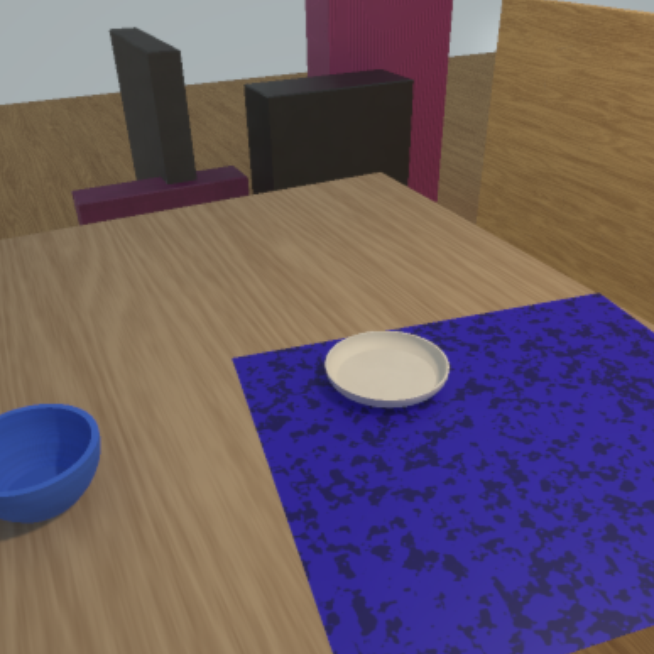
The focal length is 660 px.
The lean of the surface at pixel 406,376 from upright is 90°.
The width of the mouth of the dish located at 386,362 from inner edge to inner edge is 4.2 inches.
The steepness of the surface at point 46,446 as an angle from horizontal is 59°.
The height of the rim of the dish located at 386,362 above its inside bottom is 0.6 inches.
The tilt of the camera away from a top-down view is 59°.
